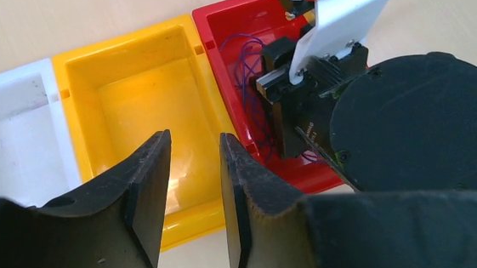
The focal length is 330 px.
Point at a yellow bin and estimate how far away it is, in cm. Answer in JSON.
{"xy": [145, 82], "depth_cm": 34.1}
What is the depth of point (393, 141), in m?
0.115
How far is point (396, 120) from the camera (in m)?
0.117
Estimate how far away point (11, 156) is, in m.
0.319
